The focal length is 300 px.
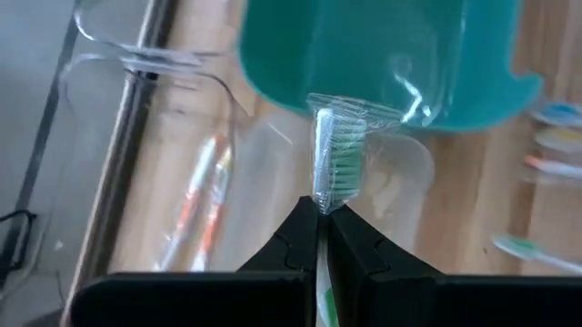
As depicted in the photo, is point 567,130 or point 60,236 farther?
point 60,236

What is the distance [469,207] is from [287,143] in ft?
0.61

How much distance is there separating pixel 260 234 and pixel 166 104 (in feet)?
0.62

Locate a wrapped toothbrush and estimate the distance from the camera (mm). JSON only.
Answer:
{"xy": [336, 150], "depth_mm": 96}

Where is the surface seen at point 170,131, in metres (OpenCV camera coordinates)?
(-0.144, -0.041, 0.345)

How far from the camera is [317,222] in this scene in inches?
3.36

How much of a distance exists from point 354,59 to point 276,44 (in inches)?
4.01

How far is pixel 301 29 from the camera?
0.29 meters

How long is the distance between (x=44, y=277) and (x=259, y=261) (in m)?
1.87

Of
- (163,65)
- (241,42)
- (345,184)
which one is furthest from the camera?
(163,65)

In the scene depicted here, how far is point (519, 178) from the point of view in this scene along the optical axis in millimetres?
264

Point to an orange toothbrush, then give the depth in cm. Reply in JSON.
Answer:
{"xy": [208, 223], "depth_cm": 32.3}

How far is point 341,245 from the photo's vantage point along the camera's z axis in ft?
0.25

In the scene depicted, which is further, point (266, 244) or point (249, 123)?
point (249, 123)

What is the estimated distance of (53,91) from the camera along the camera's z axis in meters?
1.53

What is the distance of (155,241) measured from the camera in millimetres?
339

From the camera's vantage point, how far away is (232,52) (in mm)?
339

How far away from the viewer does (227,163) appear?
320 mm

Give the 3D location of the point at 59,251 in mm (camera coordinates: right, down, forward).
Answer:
(-1124, 410, 1402)
